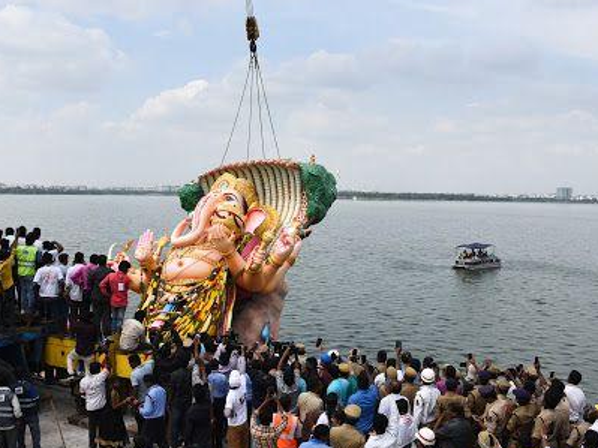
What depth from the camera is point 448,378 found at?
28.4 feet

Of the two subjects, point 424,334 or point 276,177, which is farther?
point 424,334

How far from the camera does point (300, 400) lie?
8620 mm

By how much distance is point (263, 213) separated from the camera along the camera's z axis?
1679cm

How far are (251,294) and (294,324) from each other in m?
12.9

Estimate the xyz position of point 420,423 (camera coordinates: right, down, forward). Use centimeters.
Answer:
(168, 276, 893)

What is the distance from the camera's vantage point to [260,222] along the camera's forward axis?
16.6 metres

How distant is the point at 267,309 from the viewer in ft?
54.3

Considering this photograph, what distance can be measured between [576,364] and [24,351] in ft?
66.0

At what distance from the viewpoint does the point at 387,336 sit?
2721cm

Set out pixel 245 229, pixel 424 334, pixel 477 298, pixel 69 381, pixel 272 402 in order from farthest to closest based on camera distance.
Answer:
pixel 477 298 > pixel 424 334 > pixel 245 229 > pixel 69 381 > pixel 272 402

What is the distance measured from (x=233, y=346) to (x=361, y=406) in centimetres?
341

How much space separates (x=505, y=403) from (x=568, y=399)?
1.60 metres

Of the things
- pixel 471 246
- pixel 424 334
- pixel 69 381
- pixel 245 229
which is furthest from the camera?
pixel 471 246

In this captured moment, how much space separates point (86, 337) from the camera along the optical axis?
10909 mm

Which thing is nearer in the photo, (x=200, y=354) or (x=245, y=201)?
(x=200, y=354)

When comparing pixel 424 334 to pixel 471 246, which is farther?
pixel 471 246

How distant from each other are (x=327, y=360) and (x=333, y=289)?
1130 inches

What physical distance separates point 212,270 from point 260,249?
1.74m

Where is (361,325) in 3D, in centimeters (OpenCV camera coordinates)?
(283, 460, 2918)

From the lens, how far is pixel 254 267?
15.1 meters

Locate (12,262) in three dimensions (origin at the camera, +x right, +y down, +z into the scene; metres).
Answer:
(-5.32, 0.72, 11.91)

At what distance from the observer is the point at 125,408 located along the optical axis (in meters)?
11.2
